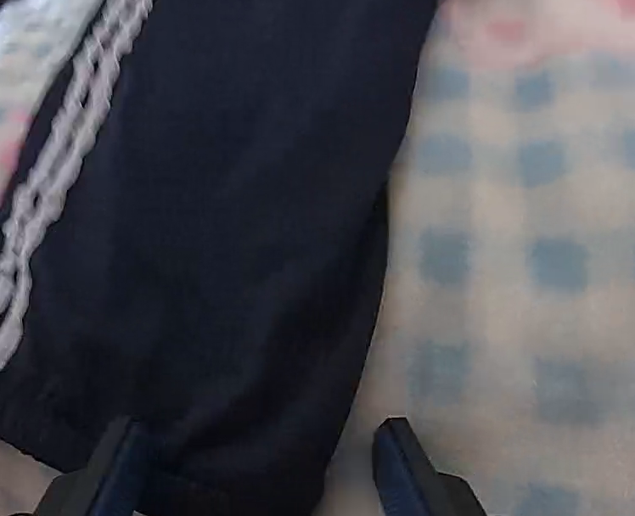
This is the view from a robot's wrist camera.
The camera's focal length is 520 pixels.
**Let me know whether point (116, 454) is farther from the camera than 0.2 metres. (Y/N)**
N

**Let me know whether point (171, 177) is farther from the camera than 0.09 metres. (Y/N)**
Y

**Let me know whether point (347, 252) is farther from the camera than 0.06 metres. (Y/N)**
Y

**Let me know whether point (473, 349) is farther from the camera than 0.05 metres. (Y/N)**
Y

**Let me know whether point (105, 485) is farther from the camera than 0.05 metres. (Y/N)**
Y

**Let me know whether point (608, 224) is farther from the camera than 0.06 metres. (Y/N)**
Y

